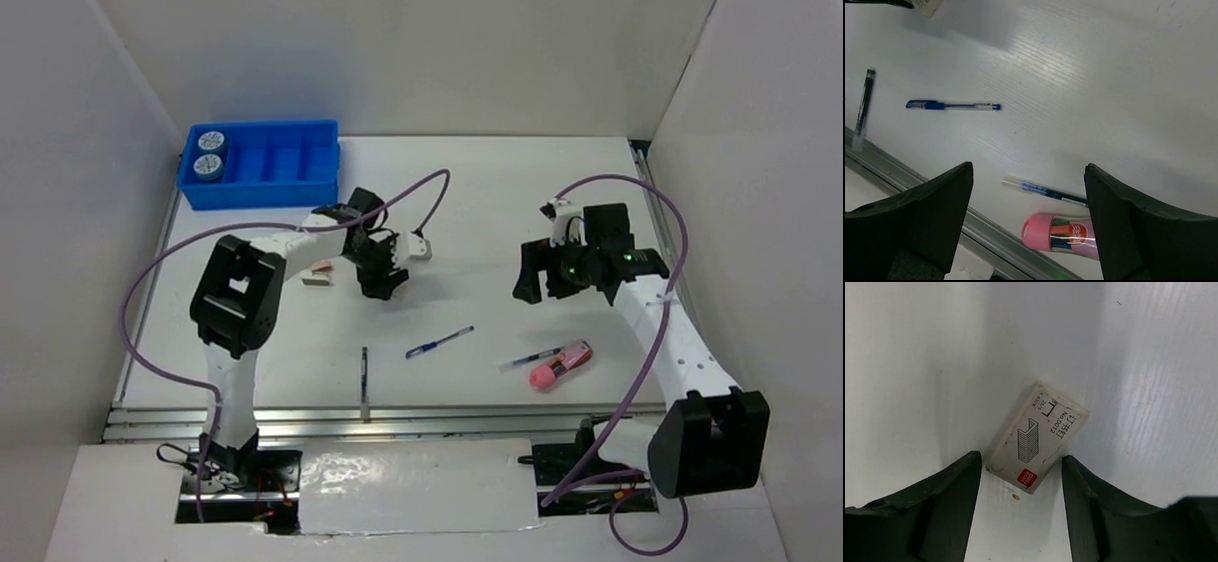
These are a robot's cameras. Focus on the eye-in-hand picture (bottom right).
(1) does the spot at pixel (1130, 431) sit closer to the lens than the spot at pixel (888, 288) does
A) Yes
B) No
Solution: B) No
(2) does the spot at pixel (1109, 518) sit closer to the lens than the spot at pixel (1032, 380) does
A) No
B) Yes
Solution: B) Yes
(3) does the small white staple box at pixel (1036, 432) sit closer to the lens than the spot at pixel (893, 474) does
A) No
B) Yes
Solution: B) Yes
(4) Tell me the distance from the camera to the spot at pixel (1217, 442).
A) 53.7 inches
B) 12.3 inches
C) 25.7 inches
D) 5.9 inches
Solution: D) 5.9 inches
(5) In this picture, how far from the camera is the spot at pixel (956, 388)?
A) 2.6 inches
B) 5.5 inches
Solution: B) 5.5 inches
